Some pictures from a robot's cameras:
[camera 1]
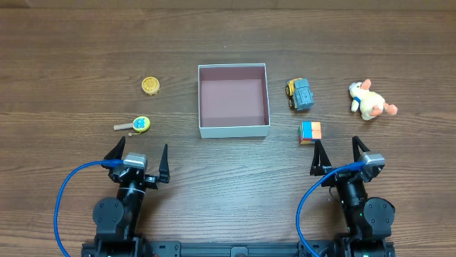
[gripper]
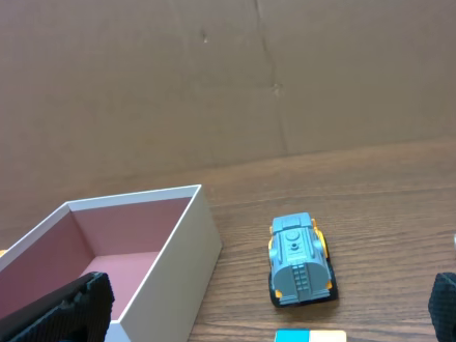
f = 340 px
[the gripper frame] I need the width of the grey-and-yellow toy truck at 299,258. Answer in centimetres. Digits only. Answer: 5.3
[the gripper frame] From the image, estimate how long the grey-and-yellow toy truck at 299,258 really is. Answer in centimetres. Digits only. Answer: 8.4
